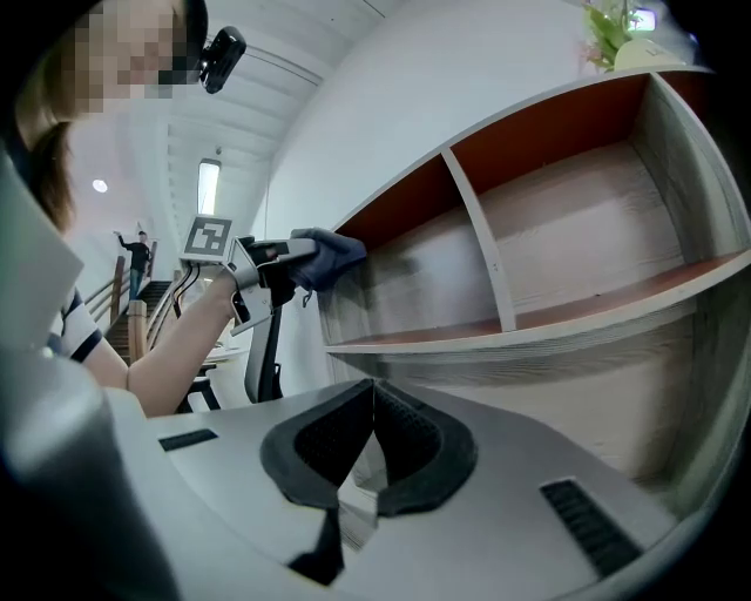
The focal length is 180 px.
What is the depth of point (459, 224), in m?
0.284
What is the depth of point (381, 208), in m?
0.264
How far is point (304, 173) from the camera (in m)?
0.730
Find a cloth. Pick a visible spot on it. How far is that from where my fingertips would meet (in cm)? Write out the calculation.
Where the fingertips would meet: at (367, 379), depth: about 10.7 cm
Cloth: at (340, 254), depth: about 29.9 cm
Forward = object depth - fingertip depth = 29.9 - 10.7 = 19.2 cm
Right of the fingertips: about -5.7 cm
Down from the fingertips: about -12.5 cm
Total distance = sqrt(forward^2 + right^2 + down^2) = sqrt(19.2^2 + (-5.7)^2 + (-12.5)^2) = 23.6 cm
